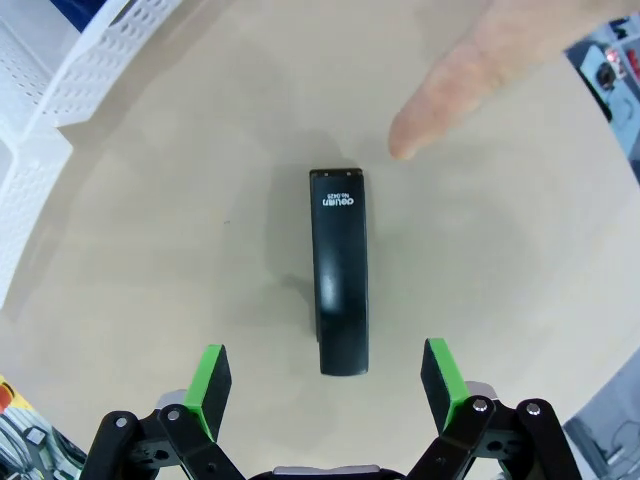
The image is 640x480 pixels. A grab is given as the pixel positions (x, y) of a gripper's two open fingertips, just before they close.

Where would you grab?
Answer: [[297, 263], [382, 259]]

